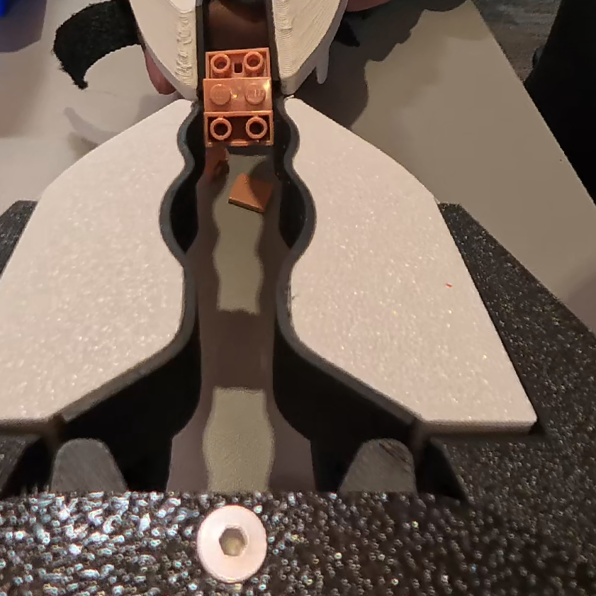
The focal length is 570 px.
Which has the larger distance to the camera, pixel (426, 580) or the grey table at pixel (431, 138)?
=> grey table at pixel (431, 138)
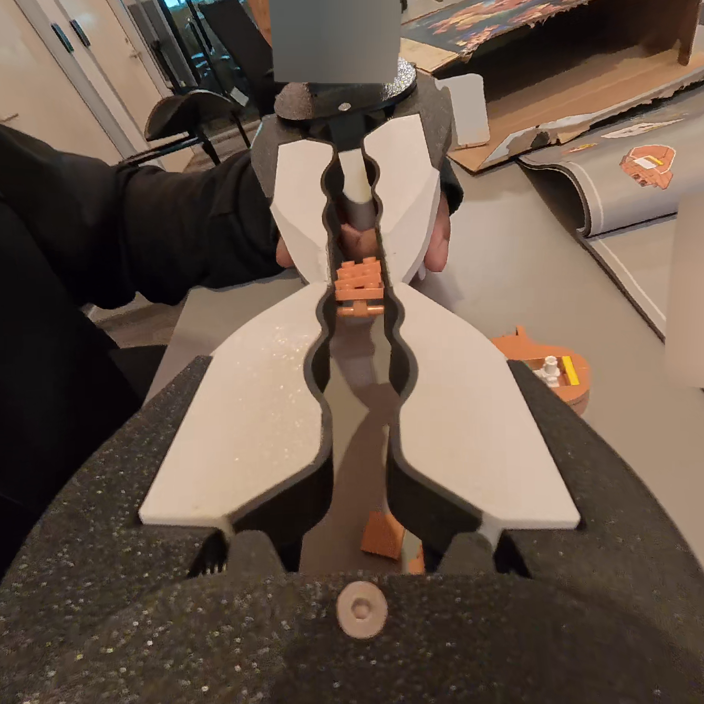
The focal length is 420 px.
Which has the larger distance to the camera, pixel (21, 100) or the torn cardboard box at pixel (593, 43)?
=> pixel (21, 100)
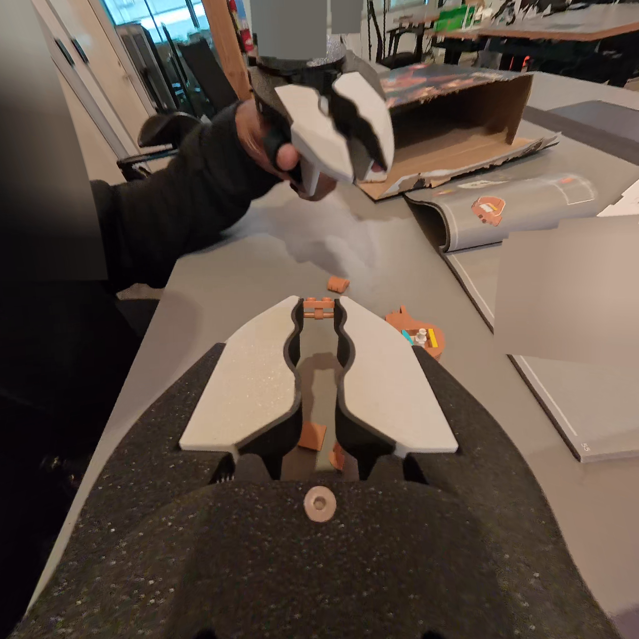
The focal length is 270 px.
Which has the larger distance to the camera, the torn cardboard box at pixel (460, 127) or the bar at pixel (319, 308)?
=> torn cardboard box
